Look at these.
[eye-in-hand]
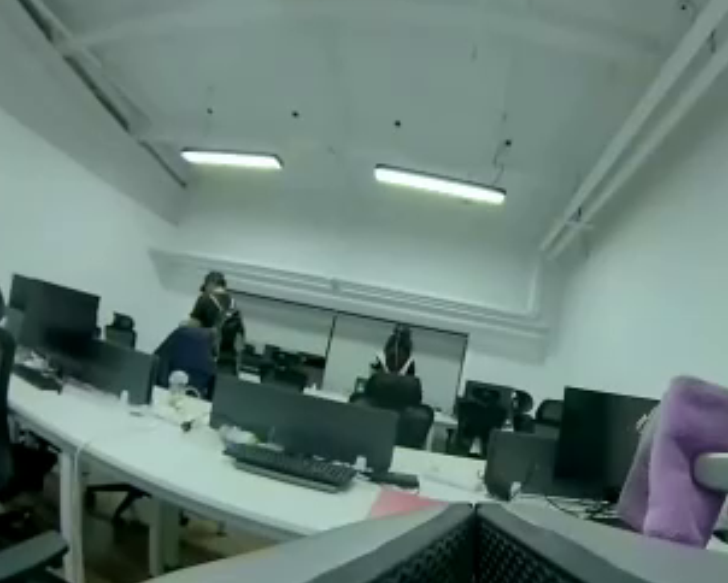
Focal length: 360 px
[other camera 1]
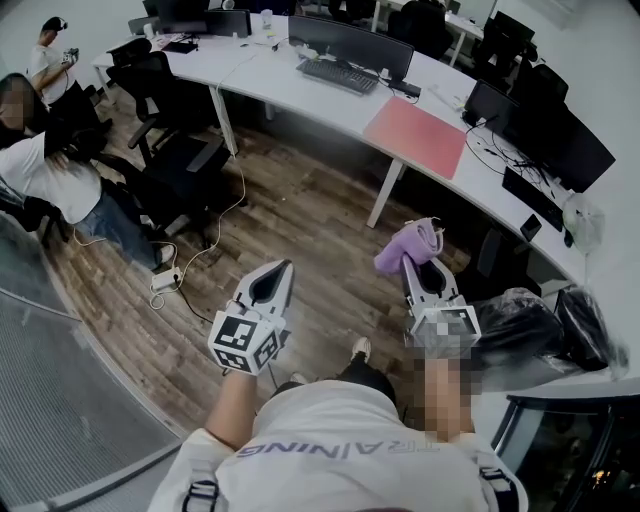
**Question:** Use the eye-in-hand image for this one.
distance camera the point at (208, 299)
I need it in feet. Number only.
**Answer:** 9.3

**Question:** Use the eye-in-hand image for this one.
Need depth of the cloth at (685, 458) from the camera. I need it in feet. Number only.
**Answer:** 0.6

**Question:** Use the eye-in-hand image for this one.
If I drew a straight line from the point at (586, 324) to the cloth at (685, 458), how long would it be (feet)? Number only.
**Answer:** 10.9

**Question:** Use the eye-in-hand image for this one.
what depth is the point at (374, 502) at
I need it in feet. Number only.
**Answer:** 3.4

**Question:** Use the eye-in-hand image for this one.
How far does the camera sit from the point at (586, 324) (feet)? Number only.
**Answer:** 9.7

